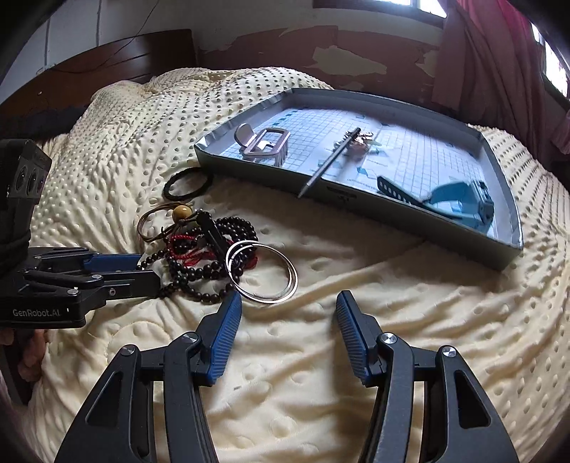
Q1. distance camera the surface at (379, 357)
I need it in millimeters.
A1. That's 70 mm.

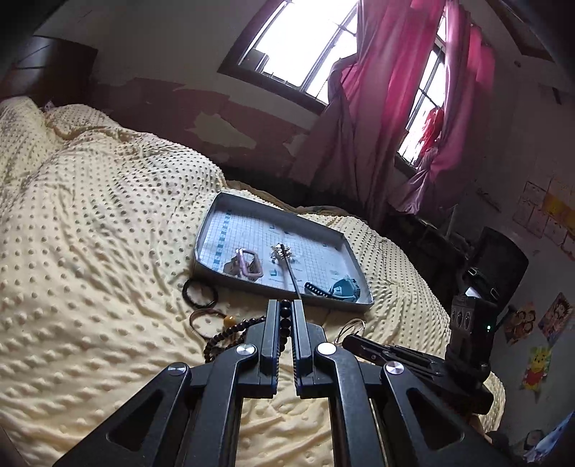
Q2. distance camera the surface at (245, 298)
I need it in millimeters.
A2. That's 333 mm.

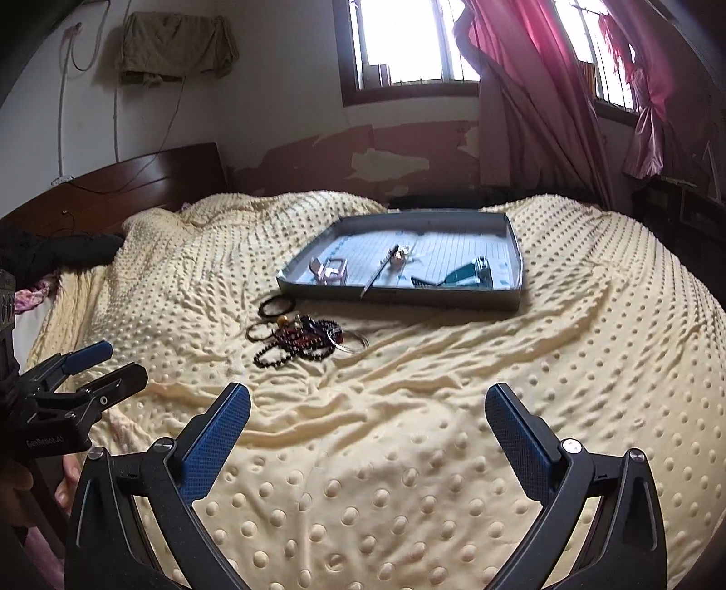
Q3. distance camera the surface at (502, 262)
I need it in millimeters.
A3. That's 382 mm.

